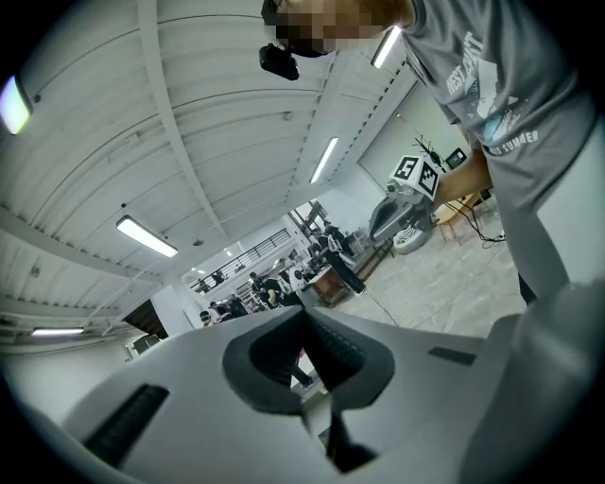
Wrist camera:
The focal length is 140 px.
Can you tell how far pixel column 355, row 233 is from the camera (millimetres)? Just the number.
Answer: 4494
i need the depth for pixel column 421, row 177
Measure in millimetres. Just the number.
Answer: 206
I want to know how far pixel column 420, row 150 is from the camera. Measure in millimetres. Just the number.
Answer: 2379
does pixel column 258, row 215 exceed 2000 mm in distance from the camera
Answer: Yes.
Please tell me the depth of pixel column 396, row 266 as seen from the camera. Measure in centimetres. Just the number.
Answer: 254.8
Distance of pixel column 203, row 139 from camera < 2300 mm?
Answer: Yes.
